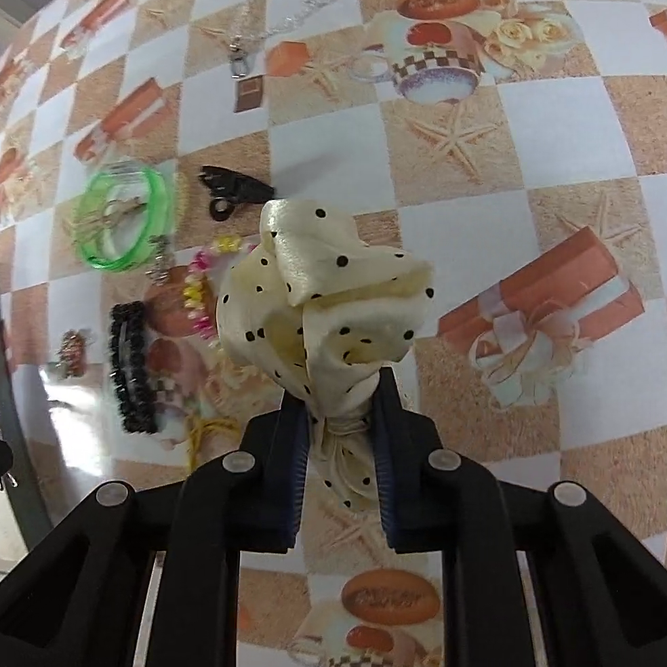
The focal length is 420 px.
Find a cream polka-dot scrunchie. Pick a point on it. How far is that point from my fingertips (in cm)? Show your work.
Where the fingertips would meet: at (341, 393), depth ≈ 12.9 cm
Cream polka-dot scrunchie: at (320, 308), depth ≈ 9.3 cm
Ahead = object depth - fingertip depth = 9.3 - 12.9 = -3.6 cm
Right of the fingertips ≈ -0.5 cm
Down from the fingertips ≈ -3.0 cm
Total distance = sqrt(ahead^2 + right^2 + down^2) = sqrt((-3.6)^2 + (-0.5)^2 + (-3.0)^2) = 4.7 cm
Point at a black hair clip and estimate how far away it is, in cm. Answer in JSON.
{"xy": [230, 186], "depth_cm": 21.1}
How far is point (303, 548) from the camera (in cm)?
19.1
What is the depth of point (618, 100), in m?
0.18
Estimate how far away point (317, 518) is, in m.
0.19
